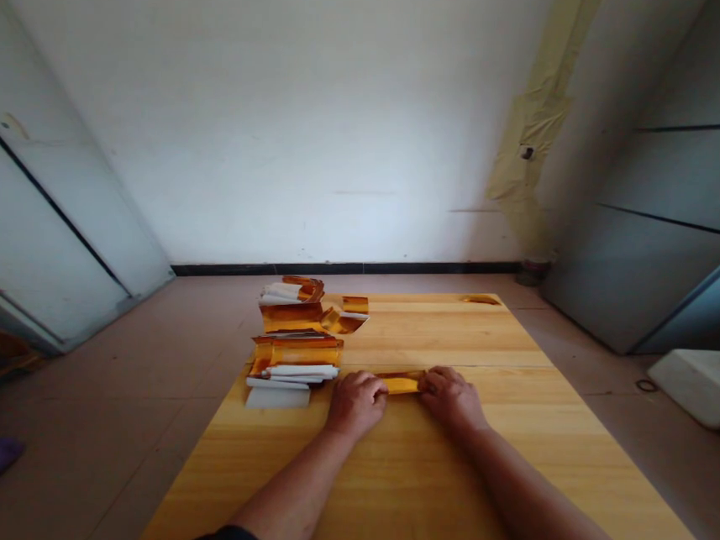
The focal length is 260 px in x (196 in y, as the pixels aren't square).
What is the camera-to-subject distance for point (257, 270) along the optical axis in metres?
1.924

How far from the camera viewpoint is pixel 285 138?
1.404 m

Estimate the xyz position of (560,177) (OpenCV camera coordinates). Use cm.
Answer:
(104.5, -64.1, 134.4)

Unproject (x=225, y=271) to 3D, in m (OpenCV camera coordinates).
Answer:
(-0.973, 0.010, 1.960)

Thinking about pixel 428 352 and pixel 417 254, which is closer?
pixel 428 352

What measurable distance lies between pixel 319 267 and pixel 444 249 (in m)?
0.899

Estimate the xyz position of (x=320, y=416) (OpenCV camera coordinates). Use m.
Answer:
(-0.063, 0.306, 0.416)

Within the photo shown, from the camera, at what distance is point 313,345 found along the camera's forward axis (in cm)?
52.1

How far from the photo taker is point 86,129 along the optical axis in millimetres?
1214

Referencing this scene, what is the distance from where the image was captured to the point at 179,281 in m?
2.184

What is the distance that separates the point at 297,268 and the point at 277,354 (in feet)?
4.795

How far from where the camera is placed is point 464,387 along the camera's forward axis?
1.317ft

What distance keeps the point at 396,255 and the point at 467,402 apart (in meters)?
1.518

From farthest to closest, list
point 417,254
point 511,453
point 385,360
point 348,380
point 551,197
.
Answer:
point 417,254 > point 551,197 > point 385,360 > point 348,380 > point 511,453

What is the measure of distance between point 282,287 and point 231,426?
1.161 feet

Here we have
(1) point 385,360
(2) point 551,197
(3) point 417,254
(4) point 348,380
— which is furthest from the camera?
(3) point 417,254

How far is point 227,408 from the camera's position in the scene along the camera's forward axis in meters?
0.443

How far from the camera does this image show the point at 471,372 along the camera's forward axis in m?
0.493

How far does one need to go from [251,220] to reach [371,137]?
3.021 ft

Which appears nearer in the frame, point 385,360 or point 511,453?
point 511,453

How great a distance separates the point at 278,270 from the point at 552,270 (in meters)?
1.774

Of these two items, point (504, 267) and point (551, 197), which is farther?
point (504, 267)

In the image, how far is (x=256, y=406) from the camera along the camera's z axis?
0.437 m
